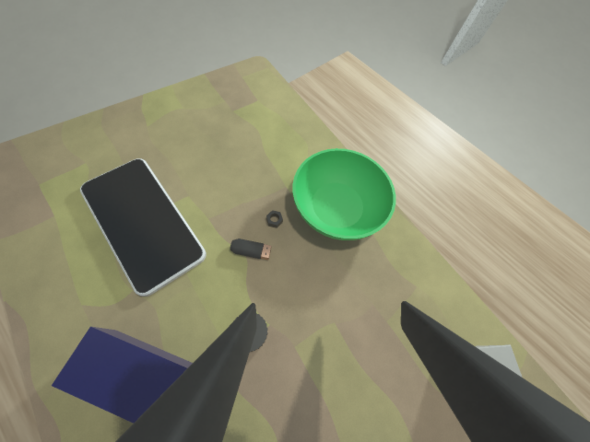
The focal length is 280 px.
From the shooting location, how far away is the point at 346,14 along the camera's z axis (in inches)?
69.35

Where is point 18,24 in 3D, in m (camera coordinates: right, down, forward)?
(-1.453, -1.036, 1.468)

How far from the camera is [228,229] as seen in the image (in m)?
0.298

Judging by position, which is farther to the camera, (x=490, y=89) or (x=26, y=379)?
(x=490, y=89)

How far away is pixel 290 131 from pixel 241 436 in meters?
0.324

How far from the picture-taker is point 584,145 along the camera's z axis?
144.1 cm

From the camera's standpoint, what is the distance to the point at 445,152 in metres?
0.371

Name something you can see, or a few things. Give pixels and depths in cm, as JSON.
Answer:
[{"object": "nut", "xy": [273, 215], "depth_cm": 30.4}, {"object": "bowl", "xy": [344, 194], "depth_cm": 32.4}, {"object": "phone", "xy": [142, 226], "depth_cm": 28.2}, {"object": "block", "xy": [119, 372], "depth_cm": 20.2}, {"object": "plug", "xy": [251, 249], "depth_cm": 28.0}]

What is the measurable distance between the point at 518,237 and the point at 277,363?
12.05 inches

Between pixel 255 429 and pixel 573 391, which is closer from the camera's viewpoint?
pixel 255 429

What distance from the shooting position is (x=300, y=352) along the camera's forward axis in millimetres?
253

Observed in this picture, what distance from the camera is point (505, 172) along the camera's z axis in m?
0.365

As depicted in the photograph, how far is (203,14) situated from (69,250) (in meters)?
1.873

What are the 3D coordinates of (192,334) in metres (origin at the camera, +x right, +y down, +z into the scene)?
(-0.093, 0.103, 0.252)

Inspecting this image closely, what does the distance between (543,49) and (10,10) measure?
313.8 centimetres

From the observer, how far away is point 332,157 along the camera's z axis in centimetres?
31.8

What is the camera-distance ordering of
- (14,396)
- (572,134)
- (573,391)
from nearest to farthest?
(14,396)
(573,391)
(572,134)

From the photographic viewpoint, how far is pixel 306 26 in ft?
5.489
